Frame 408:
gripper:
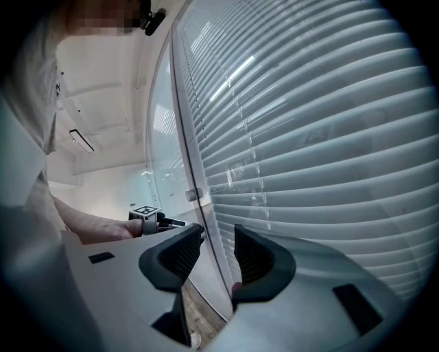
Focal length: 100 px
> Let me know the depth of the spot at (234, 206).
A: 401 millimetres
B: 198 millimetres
B
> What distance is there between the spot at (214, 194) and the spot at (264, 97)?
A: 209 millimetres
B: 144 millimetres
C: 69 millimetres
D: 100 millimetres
A
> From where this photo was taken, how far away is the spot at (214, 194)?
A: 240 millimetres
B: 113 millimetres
A
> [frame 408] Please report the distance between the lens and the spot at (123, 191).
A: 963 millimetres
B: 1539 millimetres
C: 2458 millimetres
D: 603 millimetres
C
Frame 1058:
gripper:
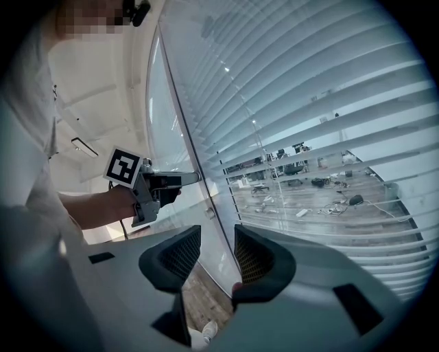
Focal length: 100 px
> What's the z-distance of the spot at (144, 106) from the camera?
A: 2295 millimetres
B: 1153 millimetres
B
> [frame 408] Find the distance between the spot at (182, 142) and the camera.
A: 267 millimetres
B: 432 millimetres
A
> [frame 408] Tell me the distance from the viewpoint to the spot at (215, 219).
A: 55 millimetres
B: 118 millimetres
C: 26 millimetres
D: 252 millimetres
D
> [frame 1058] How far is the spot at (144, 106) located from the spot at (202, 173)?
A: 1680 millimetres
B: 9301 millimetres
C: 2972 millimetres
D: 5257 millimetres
A
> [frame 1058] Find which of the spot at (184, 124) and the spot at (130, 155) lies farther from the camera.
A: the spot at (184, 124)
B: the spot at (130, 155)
A
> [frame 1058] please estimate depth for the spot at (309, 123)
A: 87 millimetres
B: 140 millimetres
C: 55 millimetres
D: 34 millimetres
A
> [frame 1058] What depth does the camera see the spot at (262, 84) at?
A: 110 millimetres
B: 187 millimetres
A
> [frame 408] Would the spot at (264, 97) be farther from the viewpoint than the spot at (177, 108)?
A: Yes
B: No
B
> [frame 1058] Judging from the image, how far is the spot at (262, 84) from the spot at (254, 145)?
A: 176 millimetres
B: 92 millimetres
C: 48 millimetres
B
